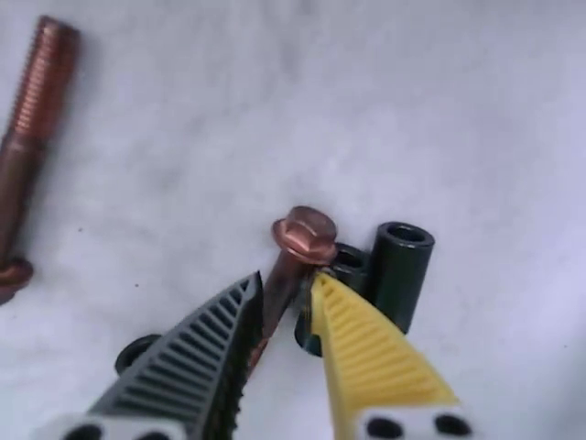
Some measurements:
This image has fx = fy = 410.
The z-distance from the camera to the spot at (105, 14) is 103 mm.
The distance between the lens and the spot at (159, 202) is 125 mm.
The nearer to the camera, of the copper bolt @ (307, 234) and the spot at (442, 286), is the copper bolt @ (307, 234).
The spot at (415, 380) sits 88 mm from the camera.
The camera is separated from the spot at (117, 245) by 128 mm.
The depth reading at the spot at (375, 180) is 132 mm.
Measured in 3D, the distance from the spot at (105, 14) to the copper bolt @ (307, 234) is 77 mm.
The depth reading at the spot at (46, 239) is 124 mm.
